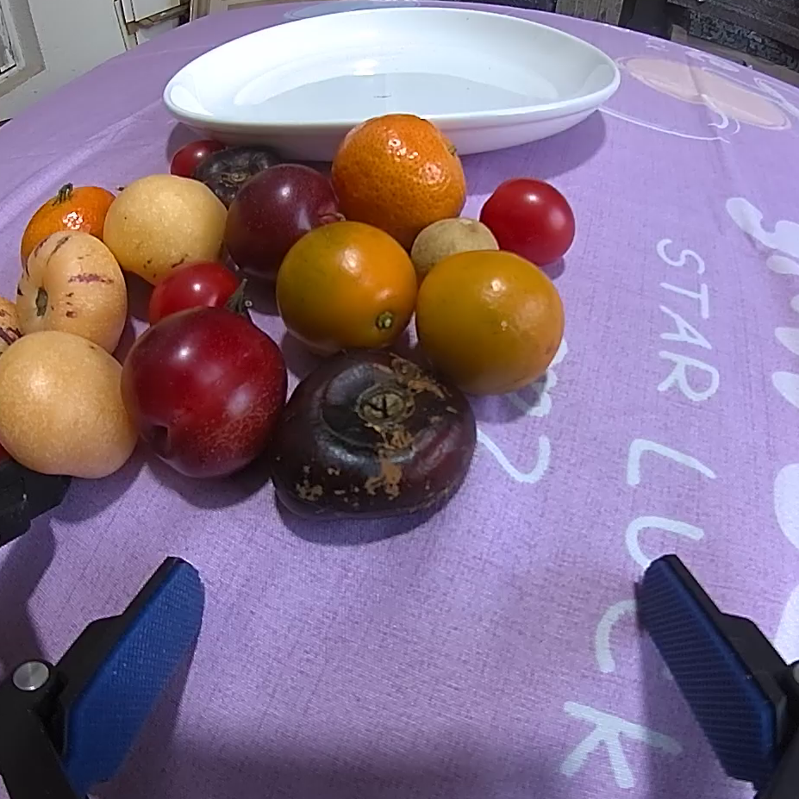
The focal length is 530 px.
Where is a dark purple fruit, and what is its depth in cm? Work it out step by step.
Location: (373, 438)
Endpoints: (274, 435), (475, 431)
Span in the image = sqrt((475 - 274)**2 + (435 - 431)**2) = 201 px
Real span ~ 4.6 cm
Distance = focal length * real span / span in the image = 530 * 4.6 / 201 = 12.1 cm
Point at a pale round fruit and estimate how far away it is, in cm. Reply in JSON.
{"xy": [52, 399], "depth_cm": 10.5}
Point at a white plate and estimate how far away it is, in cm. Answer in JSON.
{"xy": [497, 80], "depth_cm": 29.0}
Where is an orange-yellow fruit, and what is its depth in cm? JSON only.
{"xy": [396, 173], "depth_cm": 15.6}
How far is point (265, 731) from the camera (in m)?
0.096
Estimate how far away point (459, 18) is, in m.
0.317
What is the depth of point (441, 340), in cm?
13.1
